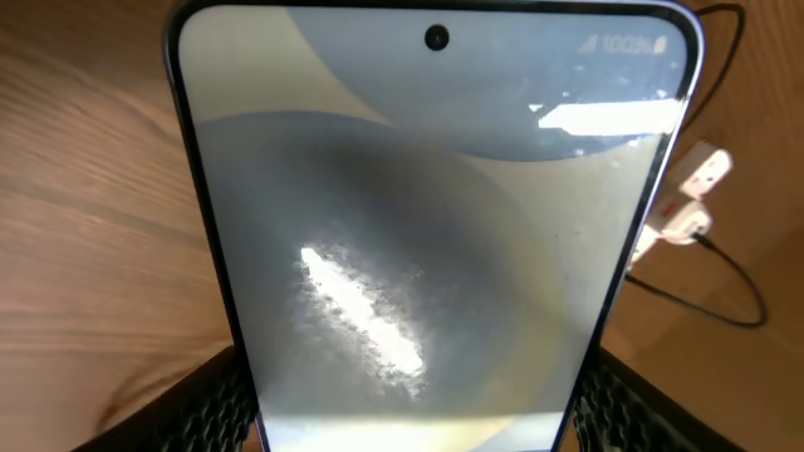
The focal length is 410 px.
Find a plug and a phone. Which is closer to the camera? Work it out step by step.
Plug: at (701, 168), depth ≈ 43.0 cm
Phone: at (429, 138), depth ≈ 6.3 cm
Depths: 6.3 < 43.0
Answer: phone
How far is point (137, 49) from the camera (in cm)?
20.2
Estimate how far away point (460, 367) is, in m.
0.09
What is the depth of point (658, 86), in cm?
6.0
